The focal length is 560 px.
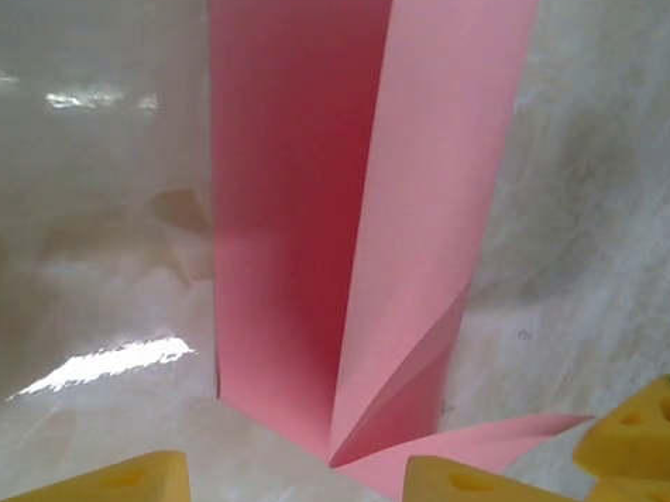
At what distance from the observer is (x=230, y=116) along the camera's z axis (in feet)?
0.35

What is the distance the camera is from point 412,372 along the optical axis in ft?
0.61

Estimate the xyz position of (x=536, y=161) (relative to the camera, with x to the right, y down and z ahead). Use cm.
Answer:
(7.0, -3.1, 19.9)

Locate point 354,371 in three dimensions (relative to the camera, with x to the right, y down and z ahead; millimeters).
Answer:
(6, 35, 162)

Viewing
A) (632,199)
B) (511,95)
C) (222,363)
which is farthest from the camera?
(632,199)

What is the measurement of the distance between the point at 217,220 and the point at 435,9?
75 millimetres

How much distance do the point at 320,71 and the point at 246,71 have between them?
0.063 feet

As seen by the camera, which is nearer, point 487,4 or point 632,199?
point 487,4

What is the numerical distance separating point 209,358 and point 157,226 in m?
0.04

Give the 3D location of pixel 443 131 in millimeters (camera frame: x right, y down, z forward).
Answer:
(29, -32, 156)

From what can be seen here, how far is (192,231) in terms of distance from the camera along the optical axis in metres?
0.11

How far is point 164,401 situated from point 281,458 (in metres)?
0.05

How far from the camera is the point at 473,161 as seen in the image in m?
0.17

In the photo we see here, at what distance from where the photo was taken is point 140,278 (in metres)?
0.10

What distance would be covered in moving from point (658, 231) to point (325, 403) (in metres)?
0.25

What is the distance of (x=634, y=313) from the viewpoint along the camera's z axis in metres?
0.34

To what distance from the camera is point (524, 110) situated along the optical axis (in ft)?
0.60

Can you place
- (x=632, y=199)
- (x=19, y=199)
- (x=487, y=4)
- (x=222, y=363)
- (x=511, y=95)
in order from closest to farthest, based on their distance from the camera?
1. (x=19, y=199)
2. (x=222, y=363)
3. (x=487, y=4)
4. (x=511, y=95)
5. (x=632, y=199)

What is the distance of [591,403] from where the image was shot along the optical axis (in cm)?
34.4

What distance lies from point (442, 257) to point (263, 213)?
0.242ft

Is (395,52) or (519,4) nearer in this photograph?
(395,52)

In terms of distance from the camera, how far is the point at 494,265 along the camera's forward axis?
20.2cm

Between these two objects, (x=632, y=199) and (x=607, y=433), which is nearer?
(x=607, y=433)
